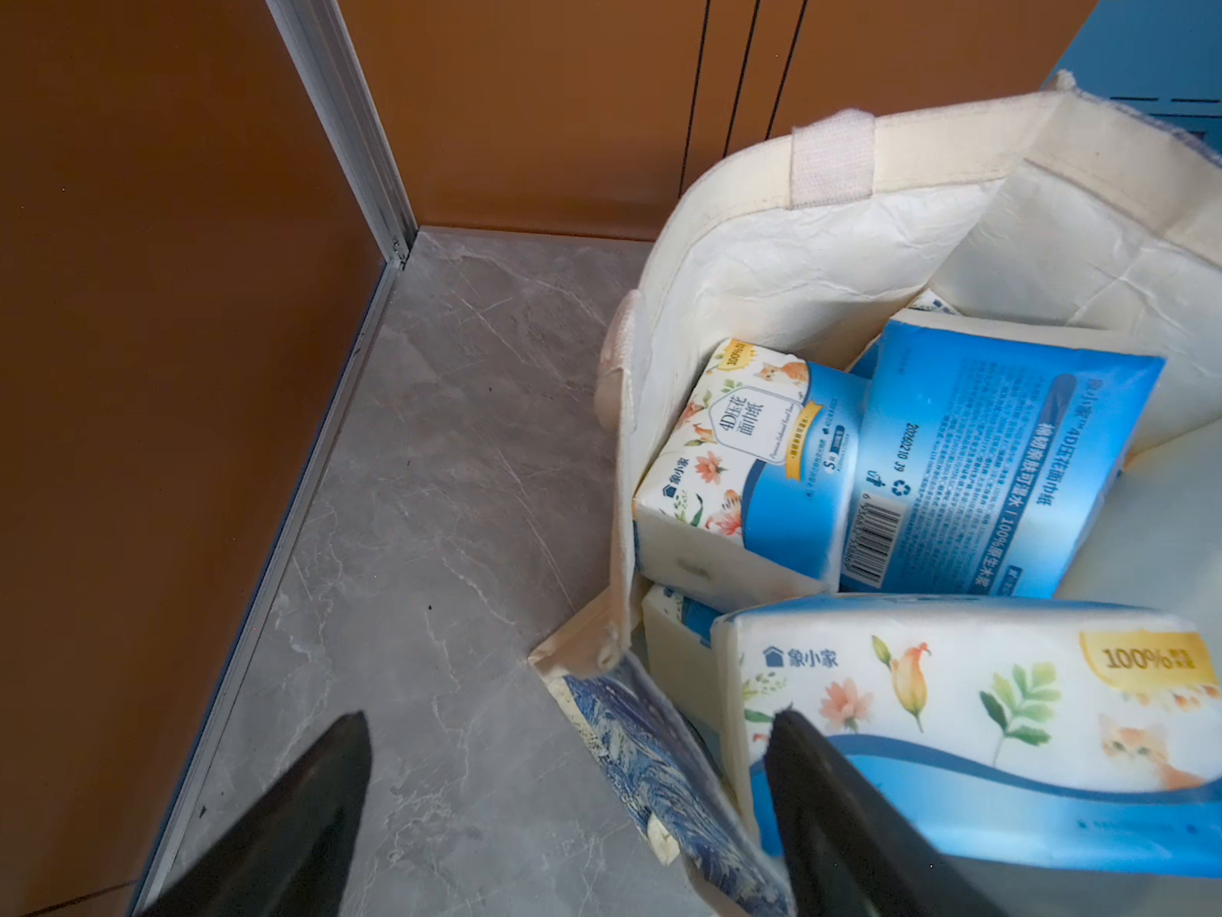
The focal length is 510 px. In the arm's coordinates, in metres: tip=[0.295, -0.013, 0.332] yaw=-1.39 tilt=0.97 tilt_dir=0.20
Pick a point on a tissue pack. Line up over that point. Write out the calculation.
Tissue pack: at (1033, 724)
Going straight down, the gripper lands at: (588, 750)
Error right in the picture ≈ 0.132 m
Error up in the picture ≈ 0.004 m
Picture right, in the arm's axes = (cos(yaw), sin(yaw)) = (cos(-1.39), sin(-1.39)) = (0.180, -0.984)
Picture up, in the arm's axes = (-sin(yaw), cos(yaw)) = (0.984, 0.180)
Move = error right * picture right + error up * picture up = 0.132 * (0.180, -0.984) + 0.004 * (0.984, 0.180) = (0.028, -0.129) m
New position = tip + move = (0.295, -0.013) + (0.028, -0.129) = (0.323, -0.142) m
Distance to move = sqrt(0.028^2 + (-0.129)^2) = 0.132 m
Lined up before moving (within 0.02 m)? 0.132 >= 0.02, so no
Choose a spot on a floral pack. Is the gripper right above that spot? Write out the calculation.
Floral pack: at (743, 494)
Going straight down, the gripper lands at: (588, 750)
Error right in the picture ≈ 0.074 m
Error up in the picture ≈ 0.095 m
Picture right, in the arm's axes = (cos(yaw), sin(yaw)) = (cos(-1.39), sin(-1.39)) = (0.180, -0.984)
Picture up, in the arm's axes = (-sin(yaw), cos(yaw)) = (0.984, 0.180)
Move = error right * picture right + error up * picture up = 0.074 * (0.180, -0.984) + 0.095 * (0.984, 0.180) = (0.107, -0.056) m
New position = tip + move = (0.295, -0.013) + (0.107, -0.056) = (0.402, -0.069) m
Distance to move = sqrt(0.107^2 + (-0.056)^2) = 0.121 m
Lined up (within 0.02 m)? 0.121 >= 0.02, so no
